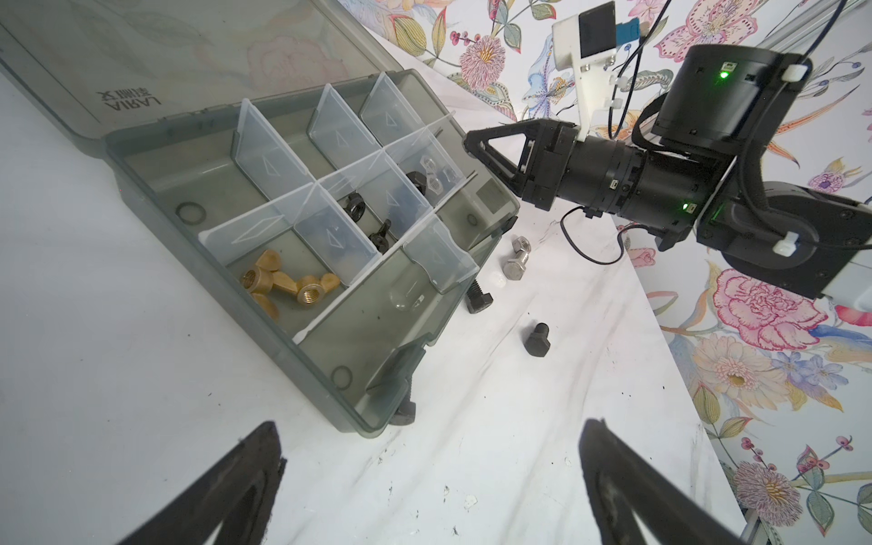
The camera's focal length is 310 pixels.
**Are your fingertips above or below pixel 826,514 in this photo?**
above

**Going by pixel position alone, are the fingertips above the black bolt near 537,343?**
nope

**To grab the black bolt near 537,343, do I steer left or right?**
right

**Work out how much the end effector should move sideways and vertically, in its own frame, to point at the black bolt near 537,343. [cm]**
12.0 right, then 13.9 down

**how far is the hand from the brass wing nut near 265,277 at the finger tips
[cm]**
15.0

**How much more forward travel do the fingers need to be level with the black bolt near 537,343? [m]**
0.205

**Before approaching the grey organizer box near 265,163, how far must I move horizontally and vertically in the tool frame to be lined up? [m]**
0.113 left, then 0.051 up

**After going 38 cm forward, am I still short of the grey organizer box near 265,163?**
nope

